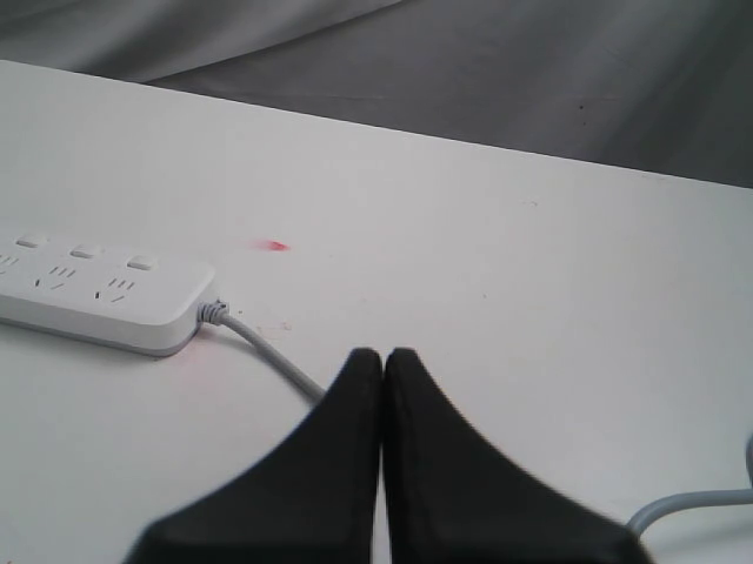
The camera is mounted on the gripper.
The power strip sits 29 cm from the gripper's fingertips.
